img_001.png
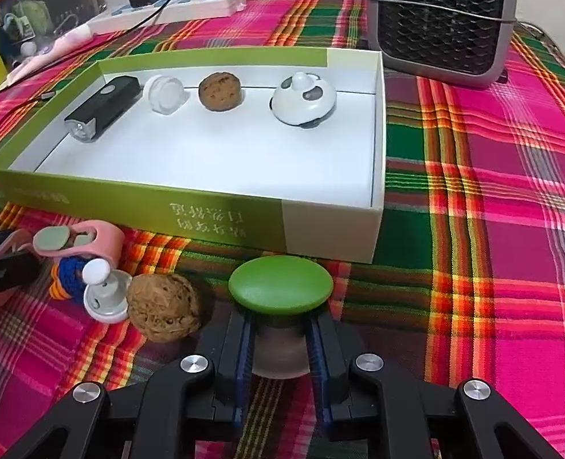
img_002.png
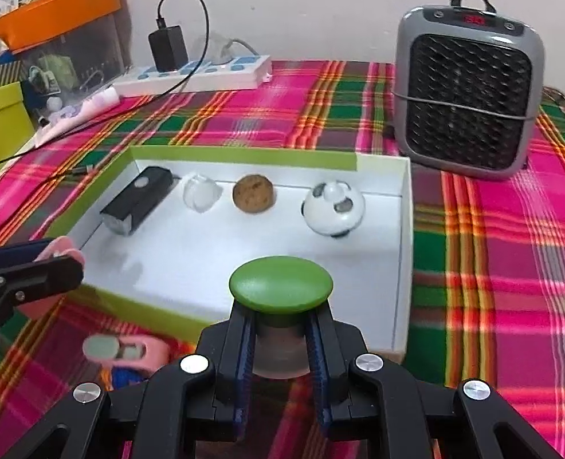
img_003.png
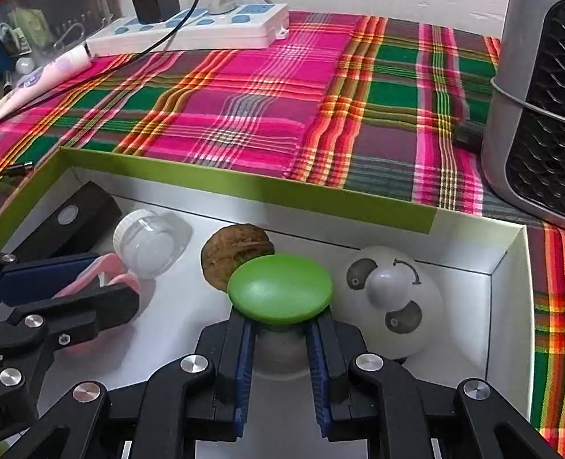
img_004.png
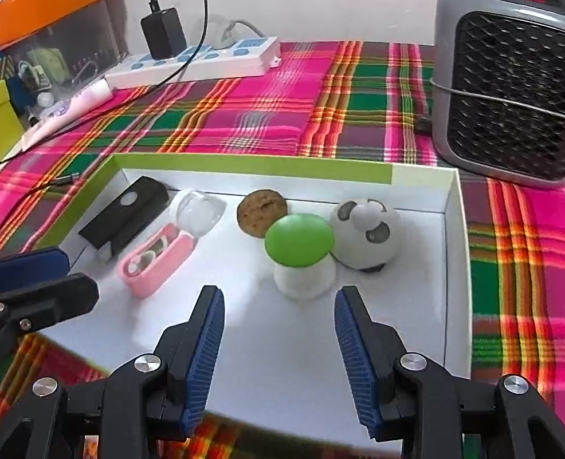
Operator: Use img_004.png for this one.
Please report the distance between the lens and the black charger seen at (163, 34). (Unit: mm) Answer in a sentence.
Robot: Relative to the camera, the black charger seen at (163, 34) sits at a depth of 392 mm.
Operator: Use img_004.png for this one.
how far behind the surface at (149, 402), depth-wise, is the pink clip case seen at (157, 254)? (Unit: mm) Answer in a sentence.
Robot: The camera's distance to the pink clip case seen at (157, 254) is greater than its distance to the surface at (149, 402) by 127 mm.
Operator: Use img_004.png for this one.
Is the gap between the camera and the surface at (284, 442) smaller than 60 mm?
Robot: No
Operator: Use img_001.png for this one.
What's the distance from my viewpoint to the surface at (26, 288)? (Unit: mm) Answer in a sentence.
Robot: The image puts the surface at (26, 288) at a depth of 155 mm.
